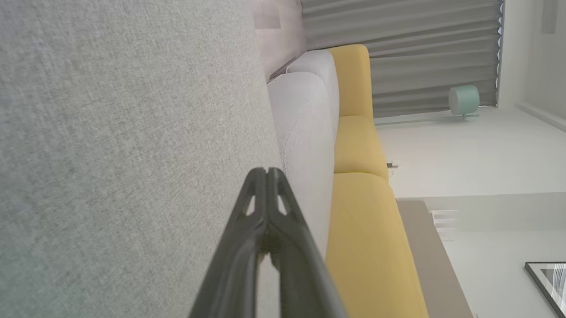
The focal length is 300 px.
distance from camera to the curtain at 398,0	125.5 in
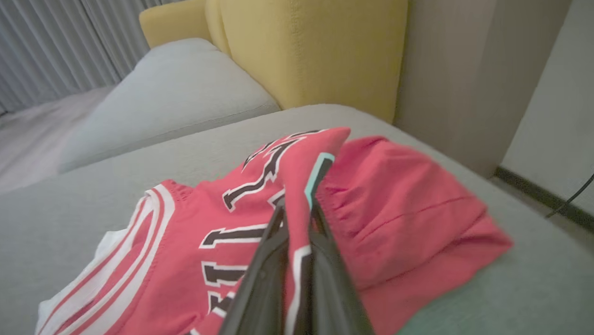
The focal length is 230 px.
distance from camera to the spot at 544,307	5.0 in
